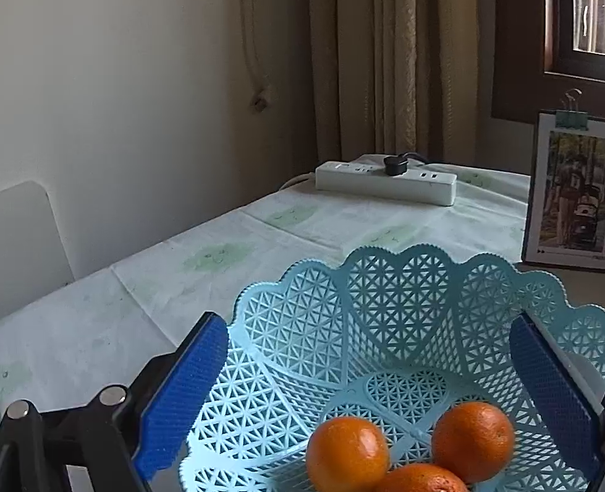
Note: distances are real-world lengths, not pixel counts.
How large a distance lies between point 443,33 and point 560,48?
0.308 meters

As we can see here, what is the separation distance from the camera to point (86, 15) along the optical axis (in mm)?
469

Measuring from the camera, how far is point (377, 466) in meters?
0.136

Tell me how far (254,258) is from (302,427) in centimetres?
19.8

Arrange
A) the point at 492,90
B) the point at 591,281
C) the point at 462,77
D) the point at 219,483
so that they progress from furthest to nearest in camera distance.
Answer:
the point at 492,90 > the point at 462,77 > the point at 591,281 > the point at 219,483

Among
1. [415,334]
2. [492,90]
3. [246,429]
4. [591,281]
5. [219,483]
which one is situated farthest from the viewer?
[492,90]

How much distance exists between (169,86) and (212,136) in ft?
0.450

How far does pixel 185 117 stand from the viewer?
66.7 cm

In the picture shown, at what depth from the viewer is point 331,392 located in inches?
8.27

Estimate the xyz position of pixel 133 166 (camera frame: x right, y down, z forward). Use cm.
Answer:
(-30.9, -13.5, 62.8)

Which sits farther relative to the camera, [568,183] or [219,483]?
[568,183]

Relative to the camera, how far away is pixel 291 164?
872 millimetres

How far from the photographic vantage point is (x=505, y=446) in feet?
0.416

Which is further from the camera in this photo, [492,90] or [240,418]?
[492,90]

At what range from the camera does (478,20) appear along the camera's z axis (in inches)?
23.62

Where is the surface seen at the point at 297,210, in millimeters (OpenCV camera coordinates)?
(-6, -42, 450)

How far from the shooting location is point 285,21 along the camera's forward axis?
728 millimetres

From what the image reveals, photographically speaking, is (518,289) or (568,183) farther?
(568,183)

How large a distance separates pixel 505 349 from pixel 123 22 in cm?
69.6

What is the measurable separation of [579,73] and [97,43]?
96.5cm

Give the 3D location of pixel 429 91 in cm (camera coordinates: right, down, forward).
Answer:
(24.7, -30.8, 68.4)

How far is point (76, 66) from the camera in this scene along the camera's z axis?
494 millimetres

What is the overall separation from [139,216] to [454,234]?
1.807 feet
